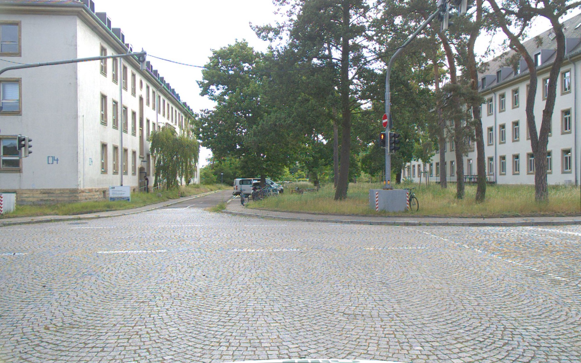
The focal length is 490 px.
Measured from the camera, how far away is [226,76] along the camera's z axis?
42.1 meters

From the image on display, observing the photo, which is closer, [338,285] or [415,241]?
[338,285]

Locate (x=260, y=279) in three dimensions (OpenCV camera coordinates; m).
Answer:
(-0.56, 1.54, 7.84)

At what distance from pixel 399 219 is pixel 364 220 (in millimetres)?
1435

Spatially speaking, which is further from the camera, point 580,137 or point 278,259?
point 580,137

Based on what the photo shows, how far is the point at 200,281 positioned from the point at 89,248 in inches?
203

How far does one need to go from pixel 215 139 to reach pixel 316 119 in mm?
17755

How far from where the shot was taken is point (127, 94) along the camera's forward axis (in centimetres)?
4311

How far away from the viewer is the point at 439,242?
40.1ft

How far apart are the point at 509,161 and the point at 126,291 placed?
183 ft

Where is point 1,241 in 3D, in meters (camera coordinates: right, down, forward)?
(-7.92, 1.61, 13.15)

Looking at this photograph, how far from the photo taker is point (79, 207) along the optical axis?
93.5 ft

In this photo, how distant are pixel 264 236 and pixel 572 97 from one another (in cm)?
4137

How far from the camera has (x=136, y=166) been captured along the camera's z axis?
46.2 m

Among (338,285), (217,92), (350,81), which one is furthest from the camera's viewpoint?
(217,92)

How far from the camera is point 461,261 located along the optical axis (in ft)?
30.7

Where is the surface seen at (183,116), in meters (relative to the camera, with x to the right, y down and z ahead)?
(-17.35, -9.26, 75.80)

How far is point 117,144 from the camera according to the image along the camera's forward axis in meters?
39.9

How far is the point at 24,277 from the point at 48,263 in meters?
1.52

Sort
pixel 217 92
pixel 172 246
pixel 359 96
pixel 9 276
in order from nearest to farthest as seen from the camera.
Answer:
1. pixel 9 276
2. pixel 172 246
3. pixel 359 96
4. pixel 217 92

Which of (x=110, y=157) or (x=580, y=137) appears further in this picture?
(x=580, y=137)

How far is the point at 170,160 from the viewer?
2017 inches

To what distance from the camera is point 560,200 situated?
810 inches
